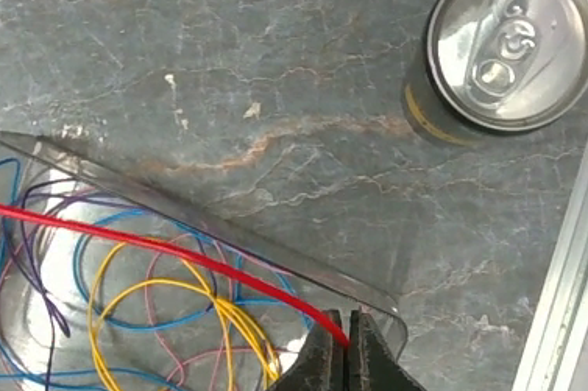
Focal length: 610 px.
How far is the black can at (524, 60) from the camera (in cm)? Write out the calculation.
Actual size ≈ 5.4 cm
Edge pixels: (427, 23), (587, 85)
Size in pixels = √((587 - 427)² + (85 - 23)²) = 172 px
Depth = focal length × actual size / size in pixels = 610 × 5.4 / 172 = 19.2 cm
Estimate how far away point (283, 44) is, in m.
0.331
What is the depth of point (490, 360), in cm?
35.8
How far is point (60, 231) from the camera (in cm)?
34.2
